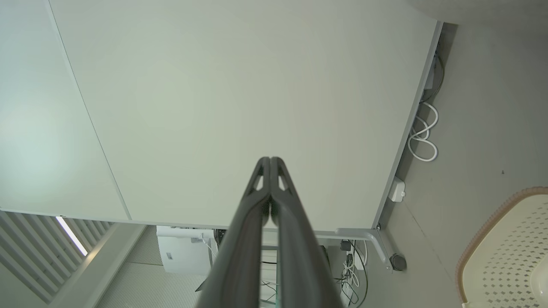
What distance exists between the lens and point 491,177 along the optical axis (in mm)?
480

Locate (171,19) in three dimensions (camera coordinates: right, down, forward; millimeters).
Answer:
(-290, -380, 586)

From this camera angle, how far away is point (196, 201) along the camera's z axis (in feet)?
3.045

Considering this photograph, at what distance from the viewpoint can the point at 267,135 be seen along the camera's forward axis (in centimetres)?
75.8

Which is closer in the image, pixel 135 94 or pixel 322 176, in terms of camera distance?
pixel 135 94

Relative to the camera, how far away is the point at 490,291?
1.212 feet

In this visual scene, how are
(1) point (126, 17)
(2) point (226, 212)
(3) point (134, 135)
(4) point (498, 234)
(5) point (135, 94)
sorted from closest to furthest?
(4) point (498, 234), (1) point (126, 17), (5) point (135, 94), (3) point (134, 135), (2) point (226, 212)

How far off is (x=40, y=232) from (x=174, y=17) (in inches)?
114.98

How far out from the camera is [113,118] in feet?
2.429

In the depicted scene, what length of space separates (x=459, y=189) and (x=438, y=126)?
21.1 cm

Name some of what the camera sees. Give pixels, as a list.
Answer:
- basket [505,248]

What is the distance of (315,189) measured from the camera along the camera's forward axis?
2.860ft

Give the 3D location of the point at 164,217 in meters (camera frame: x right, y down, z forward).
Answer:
(-0.516, 0.313, 0.988)

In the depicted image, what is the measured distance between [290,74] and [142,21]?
0.456 m

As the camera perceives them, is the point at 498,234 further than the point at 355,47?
No

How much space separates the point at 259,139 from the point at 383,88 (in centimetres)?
44.3

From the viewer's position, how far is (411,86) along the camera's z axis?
65.2 centimetres

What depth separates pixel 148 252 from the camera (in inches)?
105.15
